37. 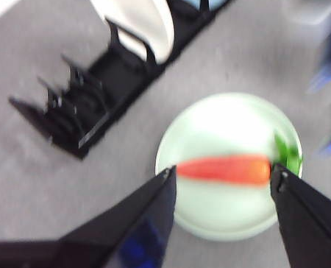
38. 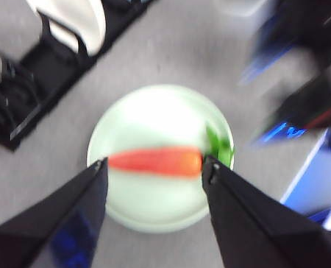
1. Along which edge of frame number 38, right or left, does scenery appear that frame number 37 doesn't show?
Right
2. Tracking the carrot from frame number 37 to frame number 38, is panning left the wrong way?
No
